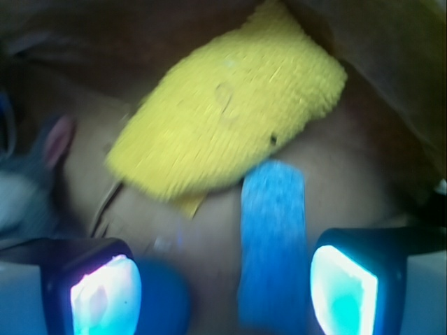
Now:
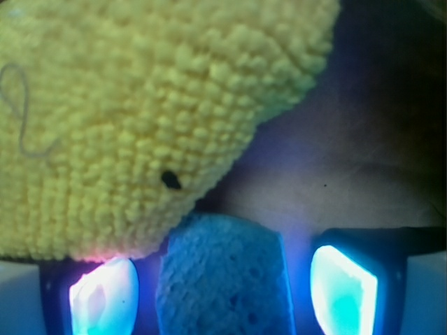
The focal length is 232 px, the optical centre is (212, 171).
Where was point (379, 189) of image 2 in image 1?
[360, 162]
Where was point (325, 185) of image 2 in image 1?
[330, 157]
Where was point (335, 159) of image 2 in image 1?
[338, 142]
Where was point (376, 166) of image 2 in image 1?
[361, 149]
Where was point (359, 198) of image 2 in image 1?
[348, 166]
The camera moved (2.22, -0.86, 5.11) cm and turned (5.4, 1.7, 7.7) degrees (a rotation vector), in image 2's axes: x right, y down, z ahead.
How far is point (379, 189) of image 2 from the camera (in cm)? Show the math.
In image 1: (360, 162)
Lens distortion: too large to triangulate
Depth by eye: about 6.4 cm
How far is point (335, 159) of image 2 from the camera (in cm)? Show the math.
In image 1: (338, 142)
Lens distortion: small
Corrected for the turn = (338, 142) rotated by (-5.4, -1.7, -7.7) degrees = (325, 149)
Shift in x = 325 - 335 = -10 px
Pixels from centre = 325 - 212 = 113 px
Depth = (focal length * move right - pixels from centre * move ahead) / shift = (232 * 2.22 - 113 * 5.11) / (-10) = (515.04 - 577.43) / (-10) = -62.39 / (-10) = 6.2 cm
